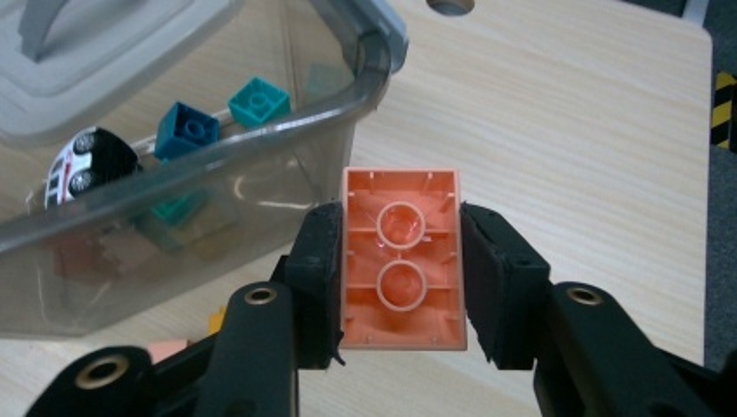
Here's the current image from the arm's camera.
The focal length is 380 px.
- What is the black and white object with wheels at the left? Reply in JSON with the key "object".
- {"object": "toy car"}
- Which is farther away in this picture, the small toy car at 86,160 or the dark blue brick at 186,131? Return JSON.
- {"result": "dark blue brick"}
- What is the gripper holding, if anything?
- The gripper is holding an orange toy brick with its hollow underside showing.
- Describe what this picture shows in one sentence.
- A black gripper holds an orange toy brick above a light wooden table, next to a clear plastic bin containing toy bricks and a toy car.
